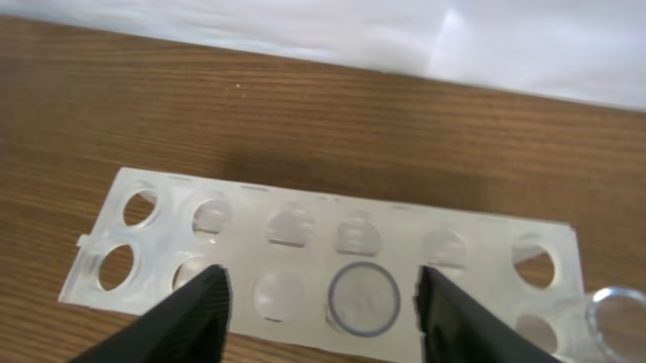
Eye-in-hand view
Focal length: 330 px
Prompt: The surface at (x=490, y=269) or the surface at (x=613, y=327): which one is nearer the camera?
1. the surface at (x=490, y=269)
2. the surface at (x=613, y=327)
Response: 1

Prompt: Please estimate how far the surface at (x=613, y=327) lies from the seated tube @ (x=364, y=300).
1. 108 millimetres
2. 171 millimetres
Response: 2

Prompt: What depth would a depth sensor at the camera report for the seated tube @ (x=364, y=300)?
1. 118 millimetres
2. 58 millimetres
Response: 1

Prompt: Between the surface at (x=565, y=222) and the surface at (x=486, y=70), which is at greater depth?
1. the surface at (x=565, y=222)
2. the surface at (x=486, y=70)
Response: 2

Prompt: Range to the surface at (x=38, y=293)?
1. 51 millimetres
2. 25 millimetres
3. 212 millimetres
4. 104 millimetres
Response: 3

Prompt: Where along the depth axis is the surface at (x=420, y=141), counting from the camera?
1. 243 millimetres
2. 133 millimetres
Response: 1

